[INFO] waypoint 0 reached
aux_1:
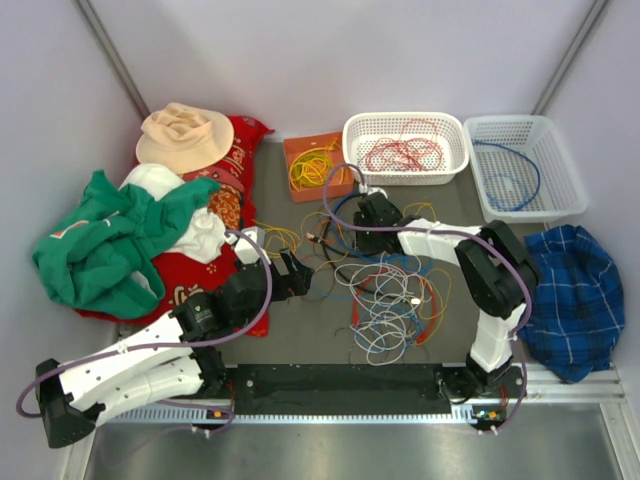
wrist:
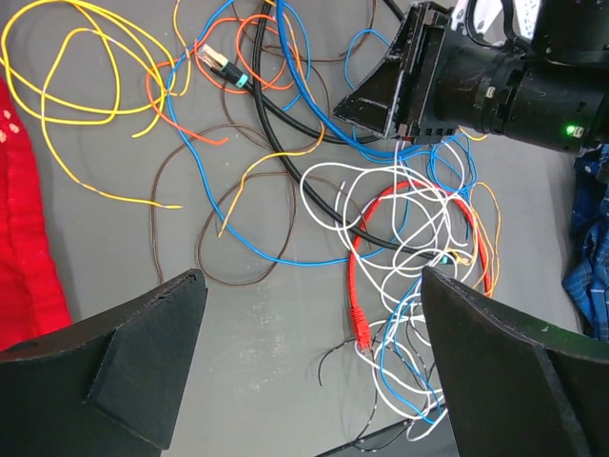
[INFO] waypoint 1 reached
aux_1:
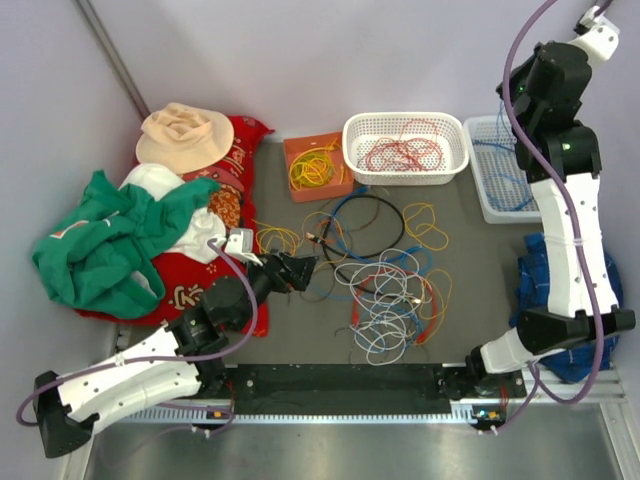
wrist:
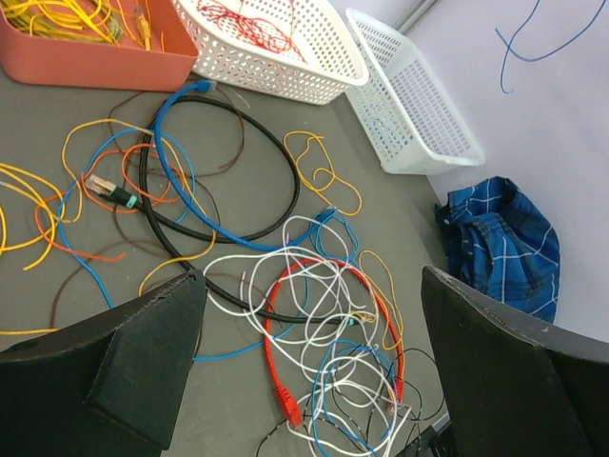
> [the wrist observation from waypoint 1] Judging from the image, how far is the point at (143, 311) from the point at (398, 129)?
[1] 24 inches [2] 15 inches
[1]
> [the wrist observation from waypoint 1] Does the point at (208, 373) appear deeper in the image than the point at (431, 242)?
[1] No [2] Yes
[1]
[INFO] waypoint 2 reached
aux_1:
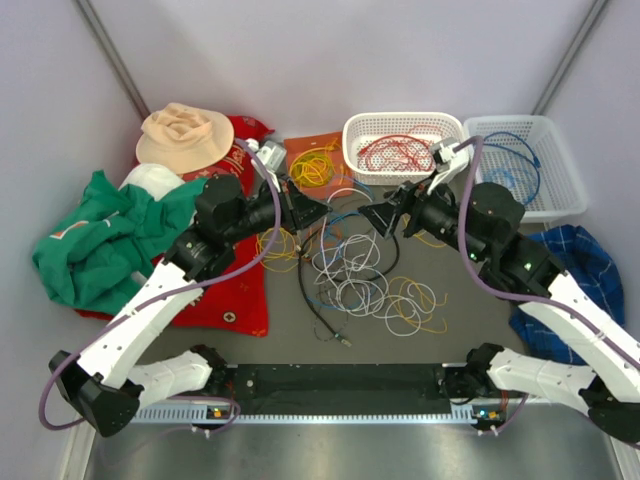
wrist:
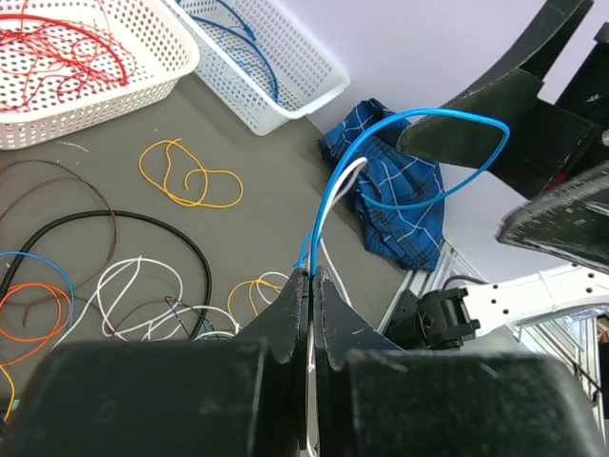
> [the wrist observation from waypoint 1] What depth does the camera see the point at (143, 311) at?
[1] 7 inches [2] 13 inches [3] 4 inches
[3]
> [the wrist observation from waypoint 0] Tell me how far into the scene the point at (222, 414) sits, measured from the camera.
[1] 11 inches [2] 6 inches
[1]
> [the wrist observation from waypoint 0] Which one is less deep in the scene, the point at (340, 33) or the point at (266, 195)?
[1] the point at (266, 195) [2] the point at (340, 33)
[1]
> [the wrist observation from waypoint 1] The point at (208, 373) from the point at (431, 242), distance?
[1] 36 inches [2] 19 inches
[2]
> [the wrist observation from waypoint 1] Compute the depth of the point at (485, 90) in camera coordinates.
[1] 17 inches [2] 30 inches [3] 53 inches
[2]
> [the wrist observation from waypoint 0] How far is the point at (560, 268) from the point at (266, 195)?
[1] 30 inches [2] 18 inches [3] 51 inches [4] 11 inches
[2]
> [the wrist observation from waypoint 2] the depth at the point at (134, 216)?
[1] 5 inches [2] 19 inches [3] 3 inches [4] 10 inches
[2]
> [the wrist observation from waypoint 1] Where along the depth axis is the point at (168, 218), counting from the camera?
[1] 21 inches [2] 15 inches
[2]
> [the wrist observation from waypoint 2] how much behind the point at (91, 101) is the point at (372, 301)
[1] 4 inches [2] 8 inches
[2]
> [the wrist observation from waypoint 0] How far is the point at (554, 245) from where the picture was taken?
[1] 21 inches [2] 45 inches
[1]
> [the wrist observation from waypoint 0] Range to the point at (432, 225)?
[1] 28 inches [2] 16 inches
[2]
